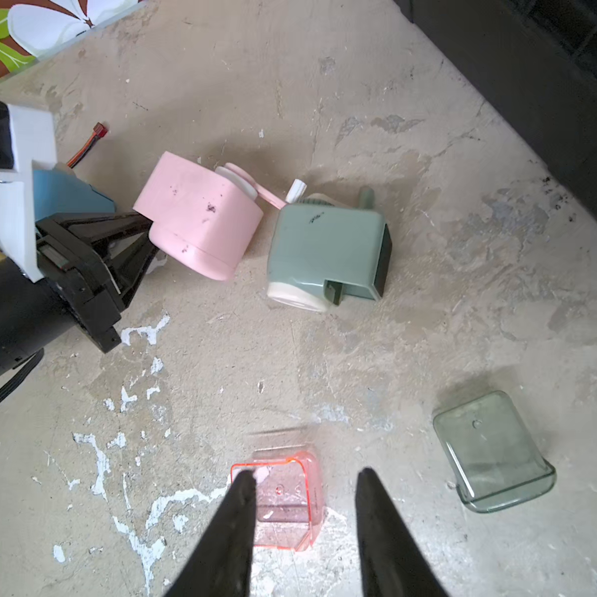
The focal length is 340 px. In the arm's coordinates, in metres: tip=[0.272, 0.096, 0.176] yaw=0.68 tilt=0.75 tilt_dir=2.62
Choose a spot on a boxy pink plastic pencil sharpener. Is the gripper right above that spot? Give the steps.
Boxy pink plastic pencil sharpener: pixel (200, 218)
Spot straight below the gripper: (377, 423)
Error right in the picture ≈ -0.112 m
Error up in the picture ≈ 0.137 m
Picture right, in the arm's axes = (cos(yaw), sin(yaw)) = (cos(0.68), sin(0.68)) = (0.778, 0.629)
Picture up, in the arm's axes = (-sin(yaw), cos(yaw)) = (-0.629, 0.778)
Move = error right * picture right + error up * picture up = -0.112 * (0.778, 0.629) + 0.137 * (-0.629, 0.778) = (-0.173, 0.036) m
New position = tip + move = (0.272, 0.096) + (-0.173, 0.036) = (0.099, 0.132) m
Length of the move = sqrt((-0.173)^2 + 0.036^2) = 0.177 m
Lined up (within 0.02 m)? 0.177 >= 0.02, so no
